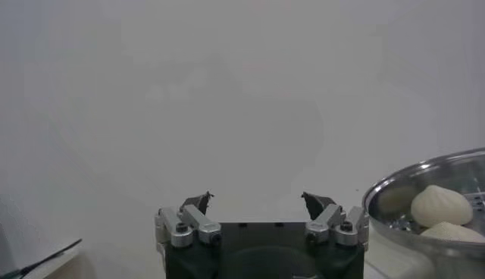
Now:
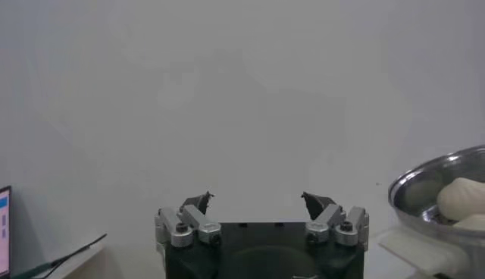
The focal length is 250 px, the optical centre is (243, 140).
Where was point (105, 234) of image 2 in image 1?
[80, 239]
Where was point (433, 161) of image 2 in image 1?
[406, 169]
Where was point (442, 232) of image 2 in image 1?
[411, 241]
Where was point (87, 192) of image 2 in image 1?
[63, 195]
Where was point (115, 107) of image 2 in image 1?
[94, 108]
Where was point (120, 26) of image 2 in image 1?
[100, 25]
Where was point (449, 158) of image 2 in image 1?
[421, 167]
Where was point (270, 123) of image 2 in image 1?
[252, 128]
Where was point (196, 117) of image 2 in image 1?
[178, 120]
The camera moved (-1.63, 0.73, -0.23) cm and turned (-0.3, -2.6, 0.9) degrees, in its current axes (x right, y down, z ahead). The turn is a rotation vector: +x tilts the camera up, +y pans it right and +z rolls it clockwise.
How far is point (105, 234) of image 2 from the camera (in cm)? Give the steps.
In image 1: (80, 239)
Lens distortion: small
Without the rotation = (80, 239) rotated by (0.3, 2.6, -0.9) degrees = (98, 237)
Parallax in x = 98 - 105 = -7 px, too small to triangulate
Depth ≈ 67.8 cm
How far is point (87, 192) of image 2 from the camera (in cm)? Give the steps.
In image 1: (63, 195)
Lens distortion: small
Without the rotation = (63, 195) rotated by (0.3, 2.6, -0.9) degrees = (81, 195)
Parallax in x = 81 - 87 = -6 px, too small to triangulate
Depth ≈ 68.6 cm
